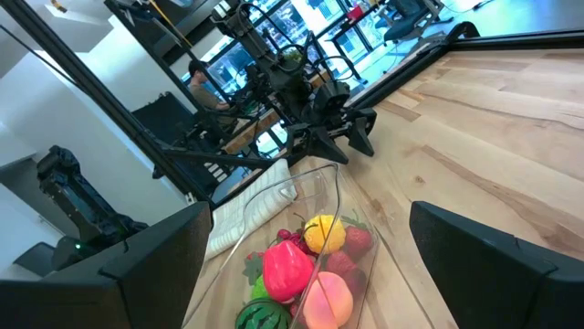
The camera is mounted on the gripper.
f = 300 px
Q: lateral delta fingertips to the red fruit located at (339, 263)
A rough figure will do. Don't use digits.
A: Four centimetres to the right.
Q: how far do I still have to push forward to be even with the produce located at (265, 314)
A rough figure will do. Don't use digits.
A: Thirteen centimetres.
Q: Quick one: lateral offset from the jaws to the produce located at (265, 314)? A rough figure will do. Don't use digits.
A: Four centimetres to the left.
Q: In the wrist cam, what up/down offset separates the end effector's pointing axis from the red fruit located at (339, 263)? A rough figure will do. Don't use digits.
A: Seventeen centimetres down.
